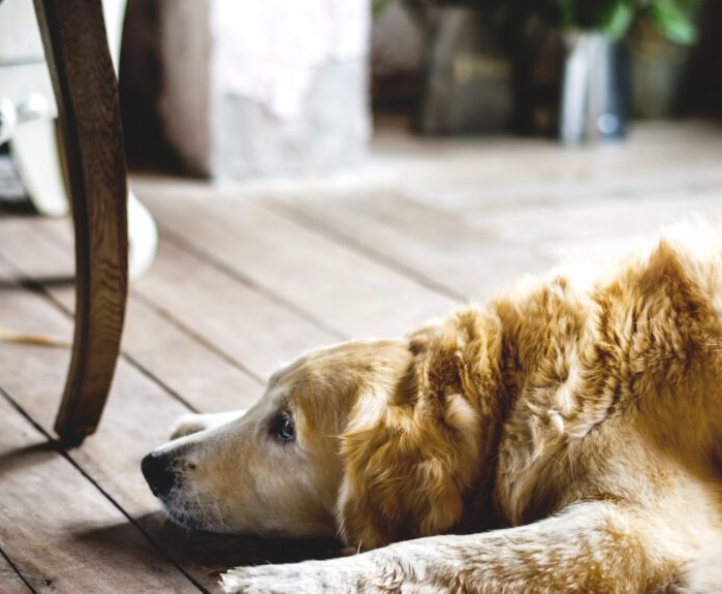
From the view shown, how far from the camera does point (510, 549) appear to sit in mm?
1433

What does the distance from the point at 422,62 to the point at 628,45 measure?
0.70 meters

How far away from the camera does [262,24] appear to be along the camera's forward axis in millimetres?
3425

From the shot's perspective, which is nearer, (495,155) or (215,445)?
(215,445)

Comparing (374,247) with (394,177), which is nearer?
(374,247)

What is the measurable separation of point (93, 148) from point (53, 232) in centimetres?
136

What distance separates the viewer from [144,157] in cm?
375

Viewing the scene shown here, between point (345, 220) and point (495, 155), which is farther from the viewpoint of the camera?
point (495, 155)

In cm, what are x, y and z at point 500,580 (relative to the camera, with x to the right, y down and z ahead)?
(16, 33, 142)

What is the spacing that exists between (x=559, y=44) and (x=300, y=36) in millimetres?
1061

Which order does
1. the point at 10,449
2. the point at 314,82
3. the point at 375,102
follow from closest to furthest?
the point at 10,449
the point at 314,82
the point at 375,102

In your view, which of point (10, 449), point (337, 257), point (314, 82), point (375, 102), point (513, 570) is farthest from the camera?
point (375, 102)

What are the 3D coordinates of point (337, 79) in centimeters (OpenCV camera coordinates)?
(-7, -64, 358)

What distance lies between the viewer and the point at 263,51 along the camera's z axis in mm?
3449

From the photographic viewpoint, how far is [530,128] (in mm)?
4216

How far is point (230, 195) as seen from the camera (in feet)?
11.2

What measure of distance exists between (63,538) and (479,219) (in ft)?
5.96

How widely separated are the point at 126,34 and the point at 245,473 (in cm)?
251

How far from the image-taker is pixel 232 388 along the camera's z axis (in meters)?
2.14

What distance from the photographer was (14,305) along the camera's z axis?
2.55 meters

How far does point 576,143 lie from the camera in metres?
4.08

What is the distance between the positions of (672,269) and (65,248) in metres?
1.73

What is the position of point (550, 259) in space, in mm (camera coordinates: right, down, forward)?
(446, -88, 2878)
